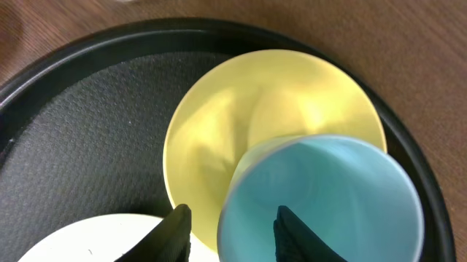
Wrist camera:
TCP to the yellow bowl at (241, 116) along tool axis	0.085 metres
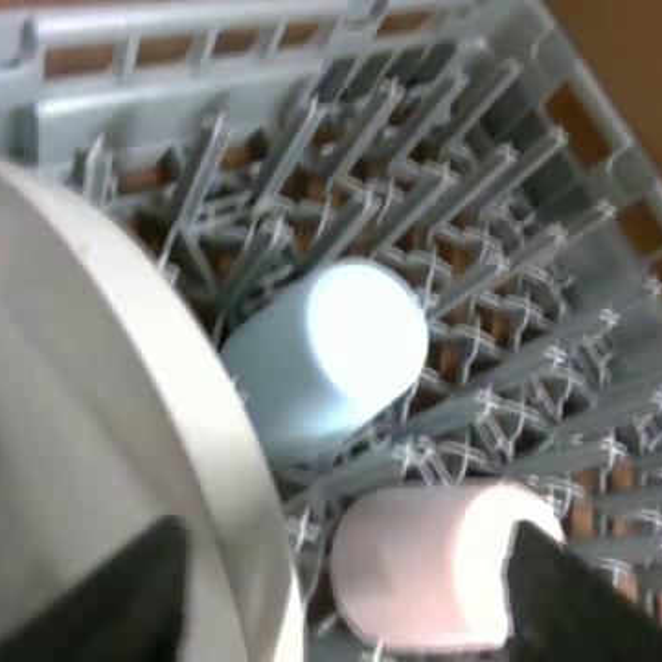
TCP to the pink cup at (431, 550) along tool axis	0.097 metres
